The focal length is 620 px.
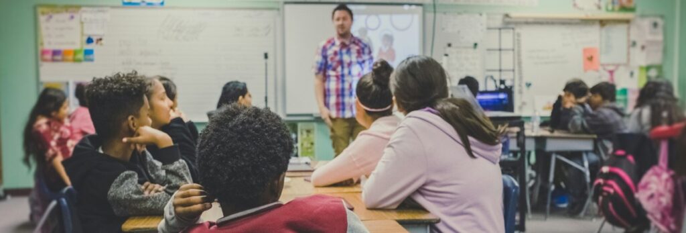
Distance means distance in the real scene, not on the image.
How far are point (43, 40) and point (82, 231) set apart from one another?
4221mm

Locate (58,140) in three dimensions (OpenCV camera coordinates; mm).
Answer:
(-1941, 160, 4234)

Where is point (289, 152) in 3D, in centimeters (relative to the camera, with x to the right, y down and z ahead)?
(-10, 7, 119)

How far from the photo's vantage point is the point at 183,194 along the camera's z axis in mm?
1240

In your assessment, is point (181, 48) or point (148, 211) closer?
point (148, 211)

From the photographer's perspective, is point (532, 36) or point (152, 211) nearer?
point (152, 211)

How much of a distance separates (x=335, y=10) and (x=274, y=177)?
3682 mm

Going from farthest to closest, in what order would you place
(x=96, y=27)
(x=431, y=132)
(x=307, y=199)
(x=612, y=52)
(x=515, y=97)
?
(x=96, y=27) > (x=515, y=97) > (x=431, y=132) > (x=612, y=52) > (x=307, y=199)

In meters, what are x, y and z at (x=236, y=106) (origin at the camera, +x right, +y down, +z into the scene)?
(-0.21, -0.02, 1.21)

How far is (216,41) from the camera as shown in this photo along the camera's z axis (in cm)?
557

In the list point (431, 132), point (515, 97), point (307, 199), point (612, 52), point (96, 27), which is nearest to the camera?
point (307, 199)

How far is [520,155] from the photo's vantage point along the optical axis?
380 centimetres

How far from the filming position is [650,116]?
92 centimetres

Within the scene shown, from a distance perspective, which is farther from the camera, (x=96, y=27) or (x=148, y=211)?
(x=96, y=27)

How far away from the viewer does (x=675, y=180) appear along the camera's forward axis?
34.3 inches

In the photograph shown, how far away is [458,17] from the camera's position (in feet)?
18.9

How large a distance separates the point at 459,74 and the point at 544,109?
3.09 metres

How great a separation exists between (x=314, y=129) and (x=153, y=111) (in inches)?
134

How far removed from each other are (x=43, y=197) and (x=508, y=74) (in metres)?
4.21

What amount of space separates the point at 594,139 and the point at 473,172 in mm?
698

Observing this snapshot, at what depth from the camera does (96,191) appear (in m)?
1.80

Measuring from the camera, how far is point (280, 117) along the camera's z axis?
123 cm

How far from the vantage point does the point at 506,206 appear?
6.64 feet
